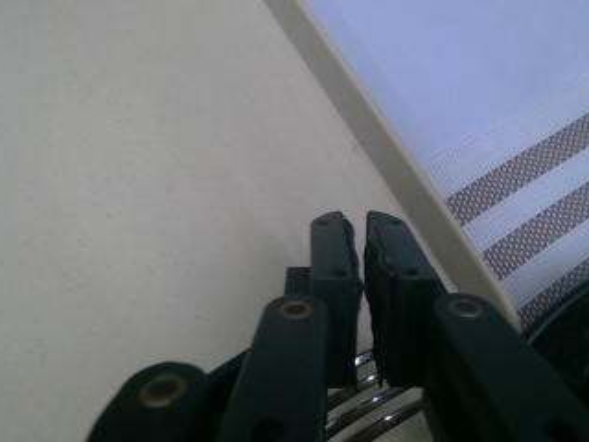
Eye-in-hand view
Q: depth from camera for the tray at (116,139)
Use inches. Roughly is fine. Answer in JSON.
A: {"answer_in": 6}
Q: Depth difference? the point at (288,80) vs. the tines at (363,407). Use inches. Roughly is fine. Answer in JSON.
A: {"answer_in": 2}
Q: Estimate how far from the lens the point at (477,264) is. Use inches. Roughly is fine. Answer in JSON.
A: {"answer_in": 5}
